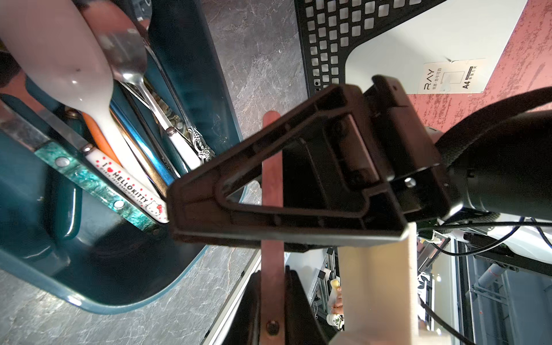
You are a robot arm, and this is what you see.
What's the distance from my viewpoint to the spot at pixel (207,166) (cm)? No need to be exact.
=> About 6 cm from the camera.
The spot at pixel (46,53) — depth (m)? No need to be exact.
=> About 0.10 m from the camera.
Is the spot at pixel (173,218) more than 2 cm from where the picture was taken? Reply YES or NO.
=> YES
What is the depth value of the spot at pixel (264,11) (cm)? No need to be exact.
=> Looks like 30 cm.
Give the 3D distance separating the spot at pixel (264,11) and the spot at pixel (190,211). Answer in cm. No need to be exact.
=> Approximately 34 cm.
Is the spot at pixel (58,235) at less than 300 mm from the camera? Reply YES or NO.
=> YES
